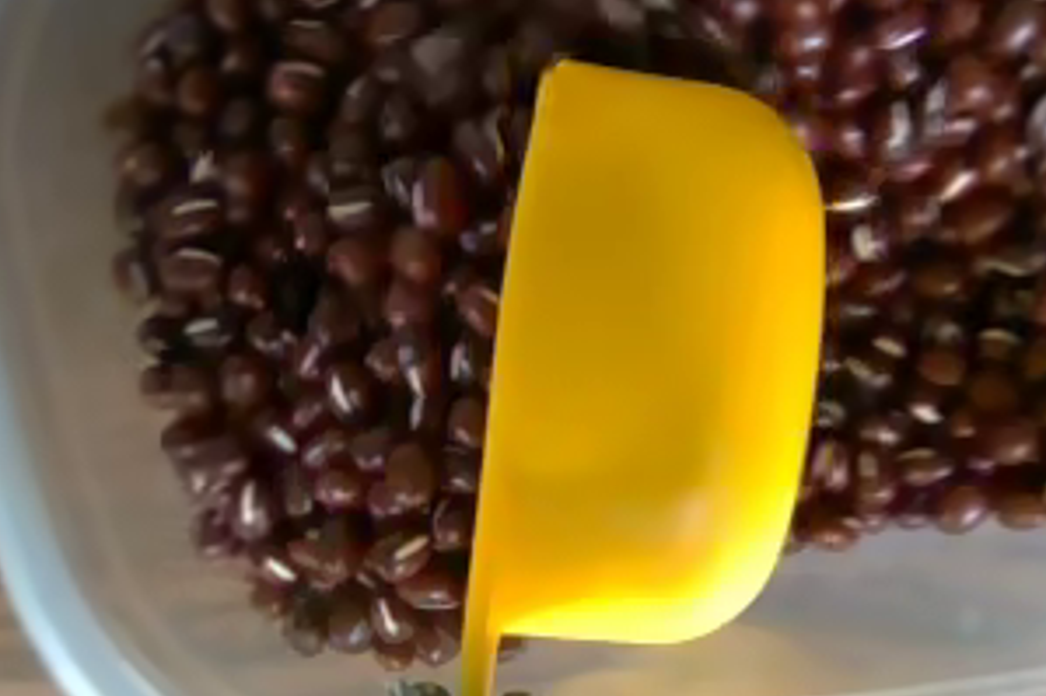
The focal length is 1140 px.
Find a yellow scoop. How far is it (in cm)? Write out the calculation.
Pixel: (662, 267)
Edge pixels: (624, 641), (686, 85)
Size in pixels = sqrt((686 - 624)^2 + (641 - 85)^2) = 559 px
Actual size: about 5.3 cm
Depth = focal length * actual size / size in pixels = 1140 * 5.3 / 559 = 10.8 cm
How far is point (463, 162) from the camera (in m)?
0.134
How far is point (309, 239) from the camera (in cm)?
14.0
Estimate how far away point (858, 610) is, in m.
0.177
